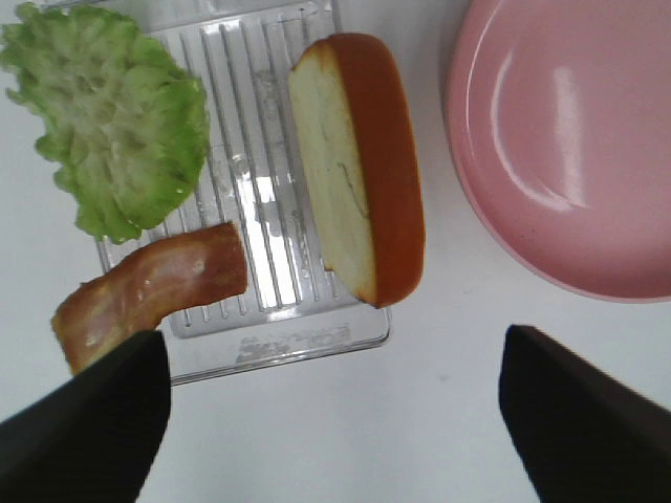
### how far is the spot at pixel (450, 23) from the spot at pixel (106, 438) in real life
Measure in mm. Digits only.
262

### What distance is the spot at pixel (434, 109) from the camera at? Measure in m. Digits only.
0.288

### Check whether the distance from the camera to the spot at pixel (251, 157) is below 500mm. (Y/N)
Y

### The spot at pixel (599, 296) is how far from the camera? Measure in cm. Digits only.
27.6

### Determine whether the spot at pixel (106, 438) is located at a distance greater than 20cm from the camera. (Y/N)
N

